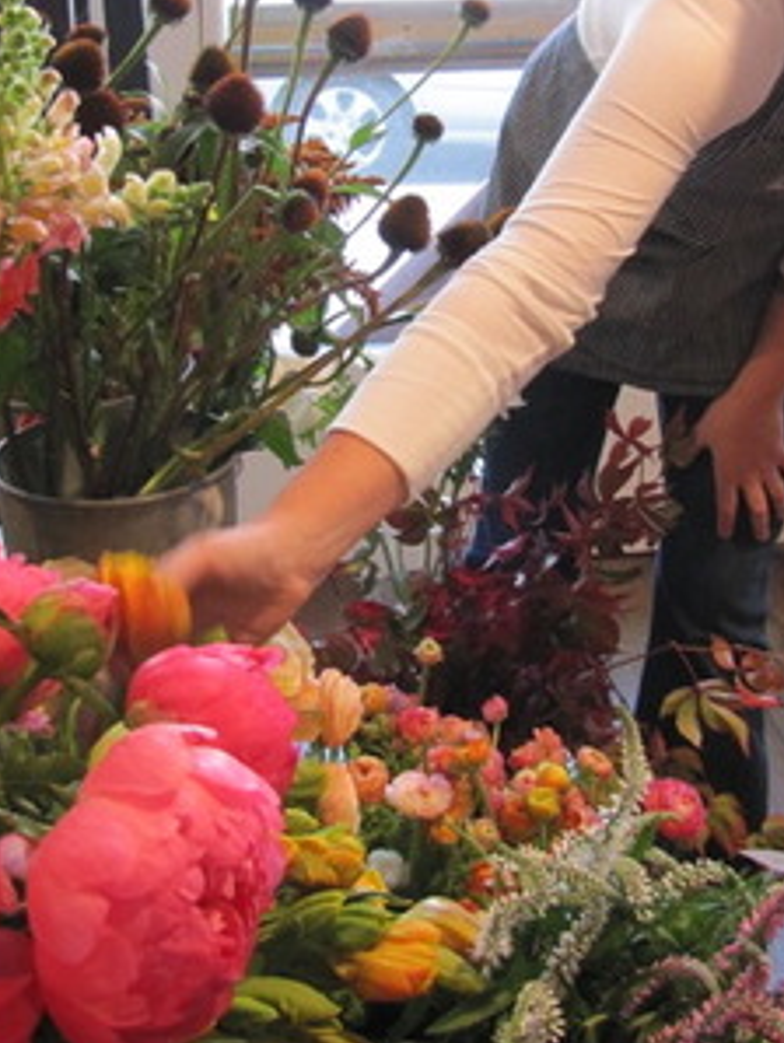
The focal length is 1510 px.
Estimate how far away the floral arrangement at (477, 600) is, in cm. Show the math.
Edge pixels: (332, 582), (633, 582)
Physical size ≈ 17.6 cm
Apparent size = 633 - 332 = 301 px
Depth = focal length × physical size / apparent size = 1510 × 17.6 / 301 = 88.3 cm
